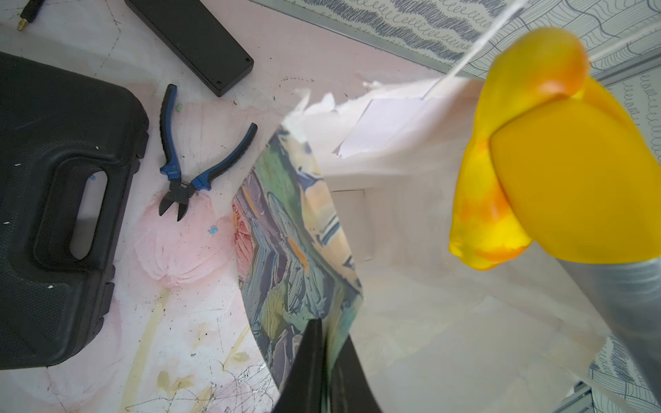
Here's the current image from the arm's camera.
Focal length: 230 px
**Question:** Camera-to-pixel (89, 161) range?
**Answer:** Roughly 0.210 m from the viewpoint.

**Question:** Camera-to-pixel (232, 394) range?
**Answer:** Roughly 0.279 m from the viewpoint.

**Question:** Camera-to-pixel (185, 192) range?
**Answer:** Roughly 0.268 m from the viewpoint.

**Question:** Camera-to-pixel (192, 178) range?
**Answer:** Roughly 0.289 m from the viewpoint.

**Question:** Camera-to-pixel (273, 323) range?
**Answer:** Roughly 0.135 m from the viewpoint.

**Question:** Camera-to-pixel (509, 253) range?
**Answer:** Roughly 0.135 m from the viewpoint.

**Question:** distance from pixel (58, 131) to pixel (192, 178)?
**Answer:** 0.115 m or so.

